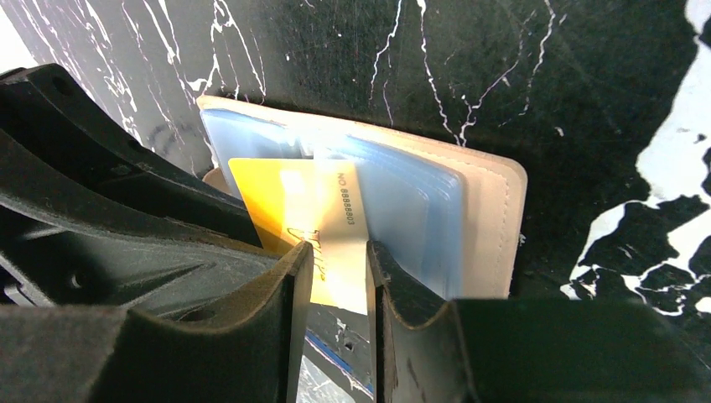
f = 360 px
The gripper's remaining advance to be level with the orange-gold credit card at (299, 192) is 1.4 centimeters.
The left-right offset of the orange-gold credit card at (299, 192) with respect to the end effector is 1.4 centimeters left.
